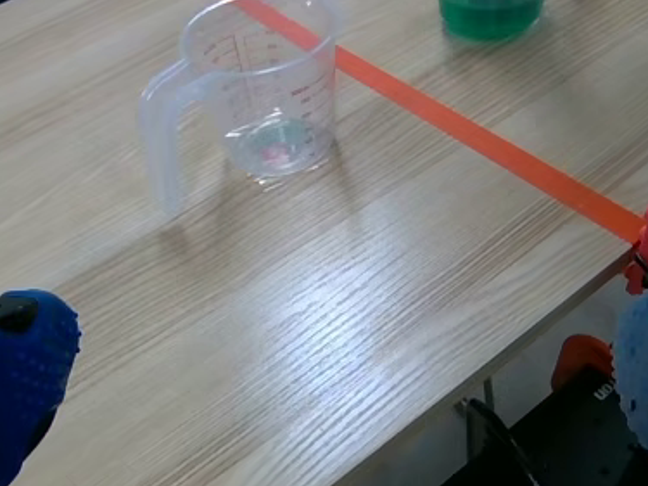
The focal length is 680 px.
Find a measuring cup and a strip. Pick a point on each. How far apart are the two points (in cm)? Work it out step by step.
Measuring cup: at (261, 85), depth ≈ 37.1 cm
Strip: at (565, 189), depth ≈ 39.0 cm
Offset across the image ≈ 18.2 cm
Depth offset = 39.0 − 37.1 = 1.9 cm
Total distance = √(offset across the image² + depth offset²) = √(18.2² + 1.9²) = 18.3 cm
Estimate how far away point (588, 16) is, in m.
0.497
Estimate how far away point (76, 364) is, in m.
0.362
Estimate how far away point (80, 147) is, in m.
0.486
